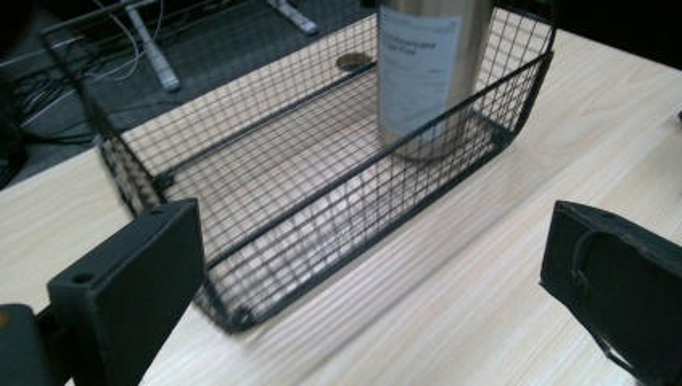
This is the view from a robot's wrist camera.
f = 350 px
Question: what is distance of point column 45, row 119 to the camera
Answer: Point column 45, row 119 sits 59.6 inches from the camera.

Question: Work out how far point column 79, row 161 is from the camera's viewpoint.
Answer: The camera depth at point column 79, row 161 is 15.7 inches.

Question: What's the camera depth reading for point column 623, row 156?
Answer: Along the camera's viewing axis, point column 623, row 156 is 13.1 inches out.

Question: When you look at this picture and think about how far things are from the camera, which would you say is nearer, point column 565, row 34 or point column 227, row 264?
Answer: Looking at point column 565, row 34 and point column 227, row 264, the camera sits closer to point column 227, row 264.

